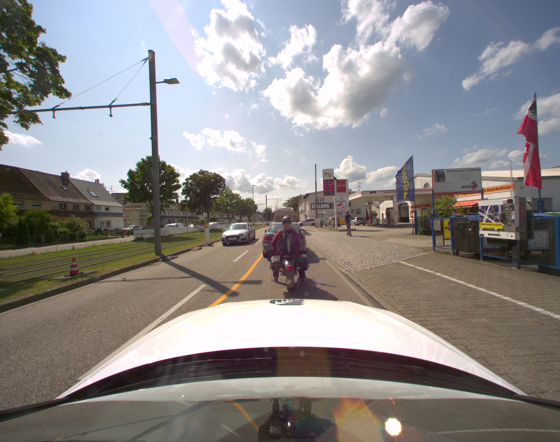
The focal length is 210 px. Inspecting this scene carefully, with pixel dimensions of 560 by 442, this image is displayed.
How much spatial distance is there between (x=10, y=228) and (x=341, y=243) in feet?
111

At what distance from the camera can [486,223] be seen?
5.72 m

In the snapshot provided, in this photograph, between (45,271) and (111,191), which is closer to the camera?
(45,271)

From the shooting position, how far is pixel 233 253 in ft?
33.8

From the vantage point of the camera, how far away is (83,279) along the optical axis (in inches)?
235

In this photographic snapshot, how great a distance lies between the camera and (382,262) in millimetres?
6796

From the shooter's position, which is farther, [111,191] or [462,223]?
[111,191]

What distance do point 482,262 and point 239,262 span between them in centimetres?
758

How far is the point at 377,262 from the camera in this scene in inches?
272

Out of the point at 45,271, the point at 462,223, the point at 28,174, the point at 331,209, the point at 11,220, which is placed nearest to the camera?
the point at 462,223

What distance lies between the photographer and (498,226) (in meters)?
5.44

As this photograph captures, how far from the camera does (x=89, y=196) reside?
37.7 m

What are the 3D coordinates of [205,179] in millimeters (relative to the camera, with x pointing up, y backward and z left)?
(7442, -39164, 14702)

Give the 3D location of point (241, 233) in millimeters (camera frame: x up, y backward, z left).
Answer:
(-950, -14442, 2957)

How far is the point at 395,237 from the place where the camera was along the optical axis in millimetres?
14473

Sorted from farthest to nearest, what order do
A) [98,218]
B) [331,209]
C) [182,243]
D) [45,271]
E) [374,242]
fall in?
[331,209]
[98,218]
[182,243]
[374,242]
[45,271]

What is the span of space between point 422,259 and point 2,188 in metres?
44.0

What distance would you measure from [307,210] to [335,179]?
29.8 meters

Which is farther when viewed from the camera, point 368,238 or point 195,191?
point 195,191

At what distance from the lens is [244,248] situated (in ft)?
38.9

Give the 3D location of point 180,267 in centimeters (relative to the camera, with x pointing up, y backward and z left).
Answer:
(-169, -749, 369)

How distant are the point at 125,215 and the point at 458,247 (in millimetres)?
52820

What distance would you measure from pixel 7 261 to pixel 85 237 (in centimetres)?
1750
